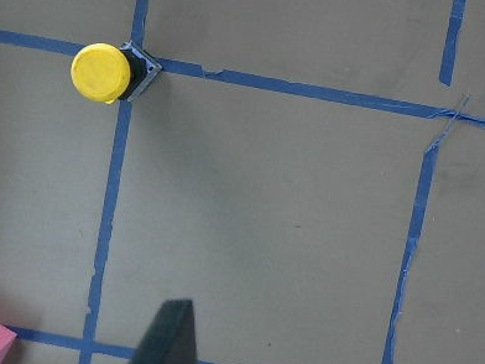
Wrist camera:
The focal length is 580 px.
Input: how far is the yellow cap at pixel (99, 69) off the gripper centerline, left or right? No need to be exact. Answer in a sentence.
Output: In the left-right direction, the yellow cap at pixel (99, 69) is displaced from the claw by 0.16 meters to the left.
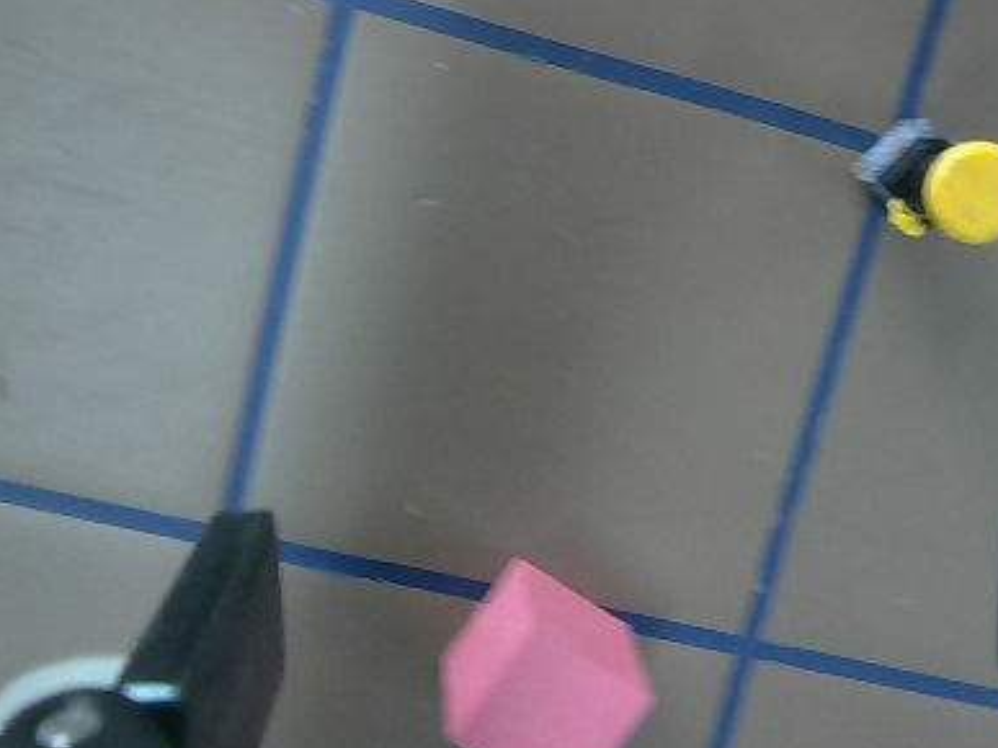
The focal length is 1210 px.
Input: how far is the yellow cap at pixel (976, 189) off the gripper centerline, left or right? No need to be exact. Answer in a sentence.
Output: In the left-right direction, the yellow cap at pixel (976, 189) is displaced from the claw by 0.14 meters to the right.
